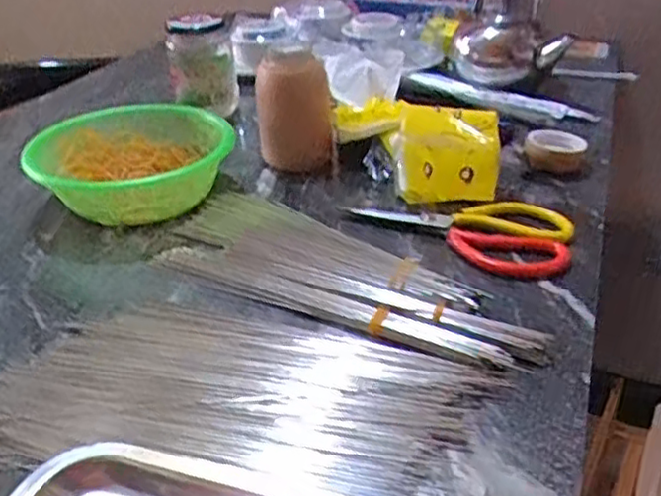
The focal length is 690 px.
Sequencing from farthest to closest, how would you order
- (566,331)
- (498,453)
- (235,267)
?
(235,267) → (566,331) → (498,453)

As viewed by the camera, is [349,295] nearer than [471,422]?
No

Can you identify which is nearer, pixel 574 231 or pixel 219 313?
pixel 219 313

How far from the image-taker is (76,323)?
55.2cm

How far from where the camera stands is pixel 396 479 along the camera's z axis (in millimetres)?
392

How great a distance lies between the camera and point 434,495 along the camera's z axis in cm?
38.5

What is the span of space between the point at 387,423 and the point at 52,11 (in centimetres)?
160.5

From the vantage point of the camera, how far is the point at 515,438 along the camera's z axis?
41.8cm

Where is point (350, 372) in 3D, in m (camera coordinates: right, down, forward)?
(0.013, 0.083, 0.459)

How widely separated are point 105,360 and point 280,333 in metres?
0.125

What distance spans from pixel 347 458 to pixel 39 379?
0.743ft

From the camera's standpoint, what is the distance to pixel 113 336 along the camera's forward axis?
0.531 metres

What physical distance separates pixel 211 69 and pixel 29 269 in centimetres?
47.6

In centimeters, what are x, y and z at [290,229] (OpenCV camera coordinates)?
(-3.6, -1.7, 63.5)

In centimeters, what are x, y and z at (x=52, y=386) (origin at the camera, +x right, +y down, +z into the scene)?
(-18.7, 9.4, 47.5)

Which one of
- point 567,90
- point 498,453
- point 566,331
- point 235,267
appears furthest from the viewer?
point 567,90

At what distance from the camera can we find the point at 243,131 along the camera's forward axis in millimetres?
1039

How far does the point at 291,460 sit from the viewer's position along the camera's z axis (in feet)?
1.320

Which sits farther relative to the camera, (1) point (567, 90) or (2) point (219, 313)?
(1) point (567, 90)

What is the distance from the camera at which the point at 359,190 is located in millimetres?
852

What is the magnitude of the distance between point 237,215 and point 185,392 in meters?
0.250

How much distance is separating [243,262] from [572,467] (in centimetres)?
32.3

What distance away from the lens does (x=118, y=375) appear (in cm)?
48.2
